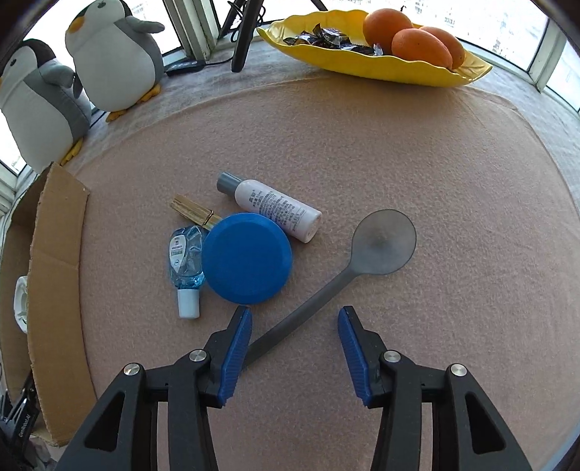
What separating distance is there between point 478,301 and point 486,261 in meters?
0.031

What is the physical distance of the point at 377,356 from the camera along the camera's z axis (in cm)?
7.4

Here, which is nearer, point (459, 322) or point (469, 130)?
point (459, 322)

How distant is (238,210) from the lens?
15.2 centimetres

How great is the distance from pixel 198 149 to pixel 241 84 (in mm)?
105

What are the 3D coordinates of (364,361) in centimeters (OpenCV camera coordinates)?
(2.7, 4.5, 7.1)

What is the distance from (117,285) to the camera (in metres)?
0.141

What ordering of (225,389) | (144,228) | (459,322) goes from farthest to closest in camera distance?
1. (144,228)
2. (459,322)
3. (225,389)

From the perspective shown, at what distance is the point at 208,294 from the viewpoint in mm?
132

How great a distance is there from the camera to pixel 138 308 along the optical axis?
0.434 feet

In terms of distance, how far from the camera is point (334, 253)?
13.4 cm

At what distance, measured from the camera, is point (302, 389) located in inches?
4.18

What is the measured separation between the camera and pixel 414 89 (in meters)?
0.193

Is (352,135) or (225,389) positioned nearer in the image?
(225,389)

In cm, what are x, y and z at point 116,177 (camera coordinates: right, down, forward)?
(-18.1, -6.4, 18.6)

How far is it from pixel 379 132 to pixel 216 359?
190mm

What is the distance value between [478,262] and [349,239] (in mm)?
97

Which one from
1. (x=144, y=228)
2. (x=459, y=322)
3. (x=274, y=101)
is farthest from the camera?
(x=274, y=101)

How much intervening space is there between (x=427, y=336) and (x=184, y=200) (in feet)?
0.583

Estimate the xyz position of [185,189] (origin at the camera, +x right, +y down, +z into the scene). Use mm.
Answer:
(-81, -37, 165)

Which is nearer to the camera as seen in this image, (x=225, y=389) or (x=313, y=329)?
(x=225, y=389)

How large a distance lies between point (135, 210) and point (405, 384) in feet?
0.696

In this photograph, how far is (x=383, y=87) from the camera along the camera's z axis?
0.195 meters
